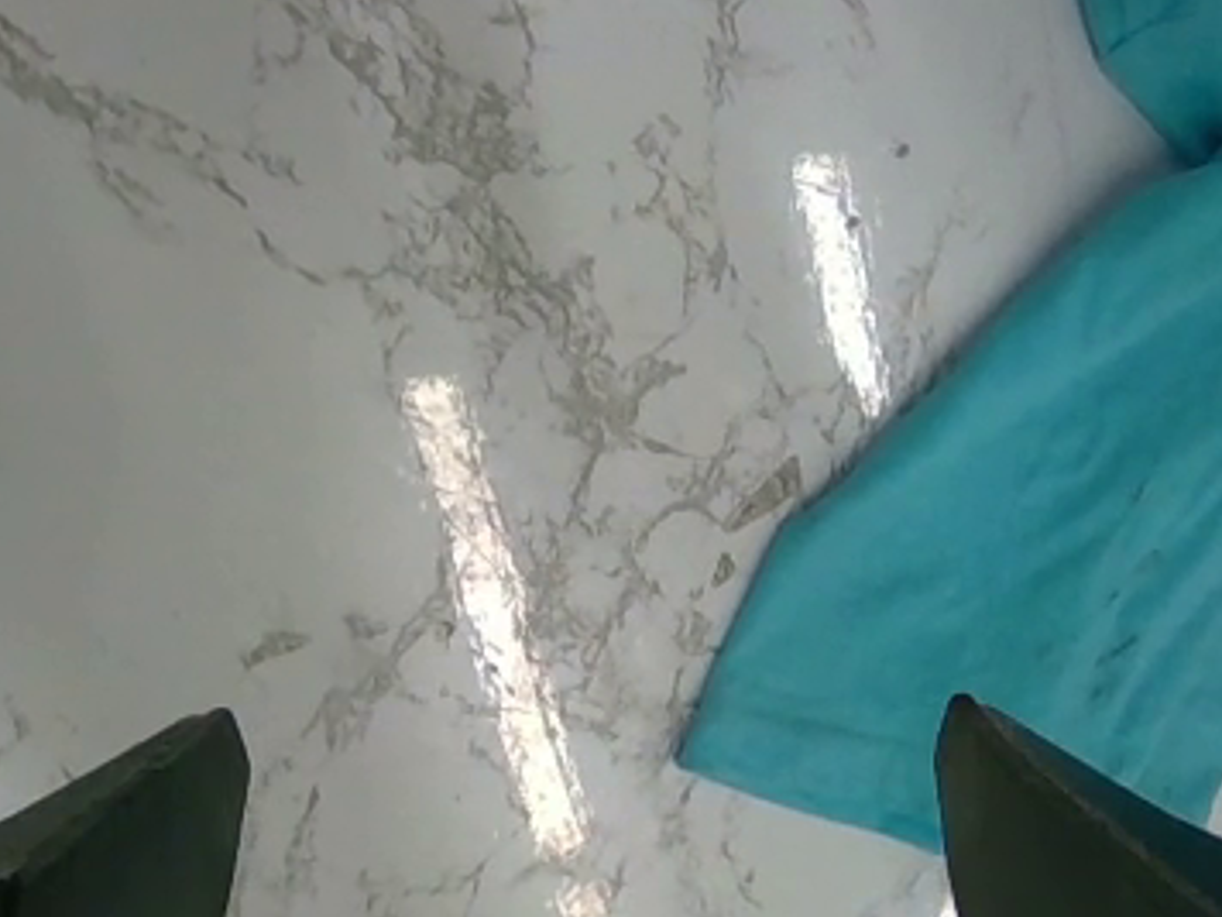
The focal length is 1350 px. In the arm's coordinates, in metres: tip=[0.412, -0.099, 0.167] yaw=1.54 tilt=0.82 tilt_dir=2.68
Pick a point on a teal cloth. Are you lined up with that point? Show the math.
Teal cloth: pixel (1093, 534)
Where the gripper would land, going straight down: (292, 559)
Error right in the image ~ 0.228 m
Error up in the image ~ -0.007 m
Image right, in the arm's axes = (cos(yaw), sin(yaw)) = (cos(1.54), sin(1.54)) = (0.031, 1.000)
Image up, in the arm's axes = (-sin(yaw), cos(yaw)) = (-1.000, 0.031)
Move = error right * image right + error up * image up = 0.228 * (0.031, 1.000) + (-0.007) * (-1.000, 0.031) = (0.014, 0.228) m
Target = tip + move = (0.412, -0.099) + (0.014, 0.228) = (0.426, 0.129) m
Length of the move = sqrt(0.014**2 + 0.228**2) = 0.228 m
Lined up (within 0.02 m)? 0.228 >= 0.02, so no
